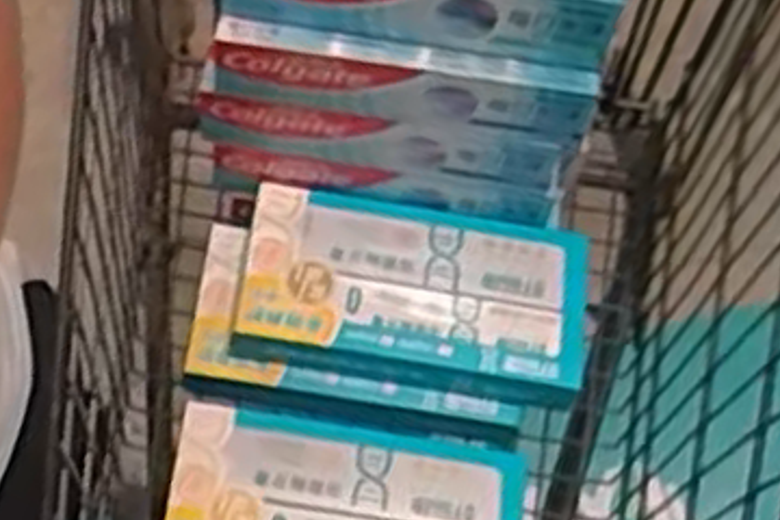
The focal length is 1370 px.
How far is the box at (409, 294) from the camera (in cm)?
89.4
